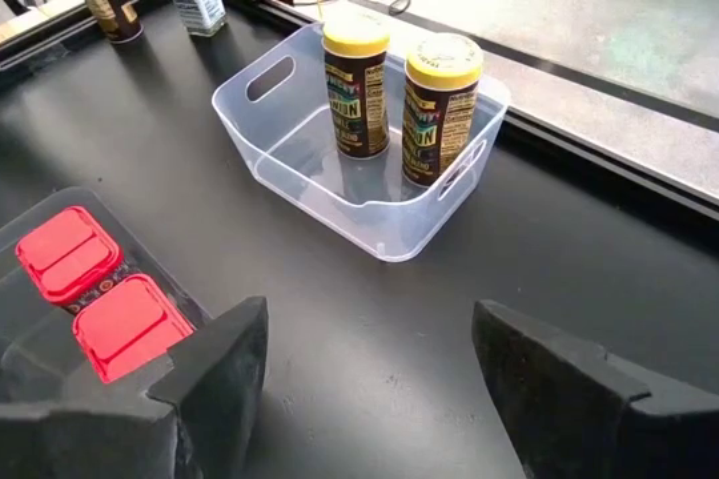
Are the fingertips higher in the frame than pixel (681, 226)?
no
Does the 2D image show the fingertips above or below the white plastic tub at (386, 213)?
below
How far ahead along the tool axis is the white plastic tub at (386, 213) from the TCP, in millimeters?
163 millimeters
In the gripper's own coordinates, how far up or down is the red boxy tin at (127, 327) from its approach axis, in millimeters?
65 millimeters down
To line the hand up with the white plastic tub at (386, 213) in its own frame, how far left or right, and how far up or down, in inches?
1.0 inches to the right, 0.9 inches down
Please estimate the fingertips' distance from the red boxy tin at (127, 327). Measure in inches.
6.5 inches
